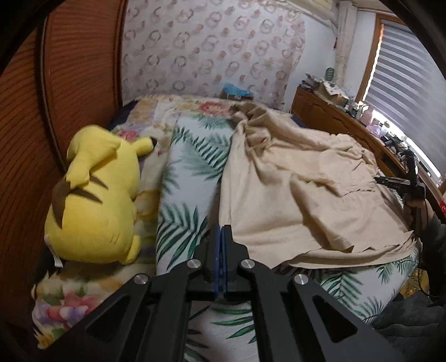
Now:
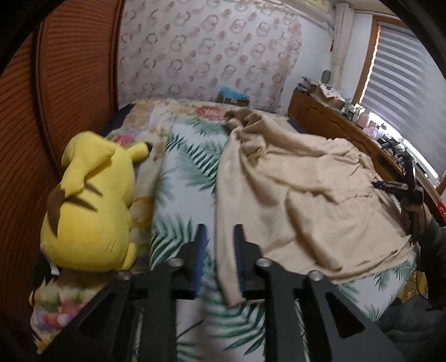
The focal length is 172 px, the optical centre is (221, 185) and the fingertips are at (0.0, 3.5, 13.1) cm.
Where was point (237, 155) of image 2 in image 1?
[243, 147]
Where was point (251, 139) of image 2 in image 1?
[256, 132]
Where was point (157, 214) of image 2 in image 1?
[163, 203]
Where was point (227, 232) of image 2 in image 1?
[234, 219]
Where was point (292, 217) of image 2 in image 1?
[299, 200]
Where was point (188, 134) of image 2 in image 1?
[194, 128]
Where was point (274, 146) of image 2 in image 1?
[278, 139]
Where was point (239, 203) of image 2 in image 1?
[245, 190]
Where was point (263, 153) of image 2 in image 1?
[269, 144]
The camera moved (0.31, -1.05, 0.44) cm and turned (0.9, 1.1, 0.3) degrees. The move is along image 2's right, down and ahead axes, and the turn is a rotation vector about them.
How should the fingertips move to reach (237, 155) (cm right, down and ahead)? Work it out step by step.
Same point in image 1: (243, 147)
Lens distortion: small
With the camera's turn undone = (243, 147) rotated by (-0.9, -1.1, -0.3) degrees = (239, 150)
Parallax in y = 150 - 155 = -5 px, too small to triangulate
Estimated depth ~ 29.0 cm
Right of the camera = (x - centre x) * depth / focal length = (237 - 221) * 29.0 / 172 = 2.7 cm
Down from the camera = (y - centre y) * depth / focal length = (155 - 185) * 29.0 / 172 = -5.1 cm
From the fingertips = (right, down, depth) - fingertips = (2.7, -5.1, 29.0) - (0.0, 3.5, 13.1) = (2.7, -8.6, 15.9) cm
Between the fingers? no
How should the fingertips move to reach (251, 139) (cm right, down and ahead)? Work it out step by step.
Same point in image 1: (256, 132)
Lens distortion: small
With the camera's turn undone = (256, 132) rotated by (-0.9, -1.1, -0.3) degrees = (252, 135)
Parallax in y = 135 - 139 = -4 px, too small to triangulate
Estimated depth ~ 30.9 cm
Right of the camera ~ 5.6 cm
Down from the camera ~ -8.5 cm
From the fingertips = (right, down, depth) - fingertips = (5.6, -8.5, 30.9) - (0.0, 3.5, 13.1) = (5.6, -12.0, 17.8) cm
Between the fingers? no
